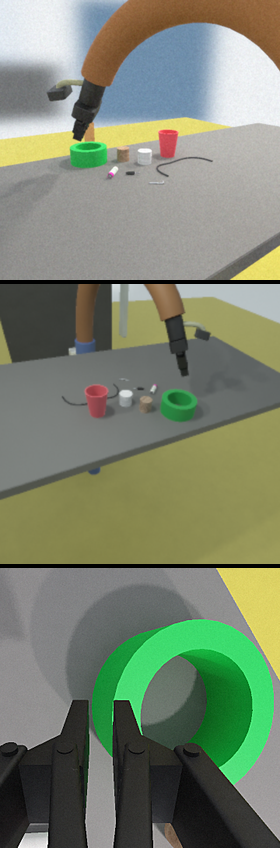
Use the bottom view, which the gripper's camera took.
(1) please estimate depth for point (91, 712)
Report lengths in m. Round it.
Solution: 0.21 m.
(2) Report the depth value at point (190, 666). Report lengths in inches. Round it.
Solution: 9 in.
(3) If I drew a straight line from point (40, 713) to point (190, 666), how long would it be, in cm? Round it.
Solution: 12 cm.
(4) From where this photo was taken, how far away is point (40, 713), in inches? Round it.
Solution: 8 in.
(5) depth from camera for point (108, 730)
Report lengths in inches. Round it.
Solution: 7 in.
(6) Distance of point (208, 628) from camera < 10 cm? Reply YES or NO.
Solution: NO.
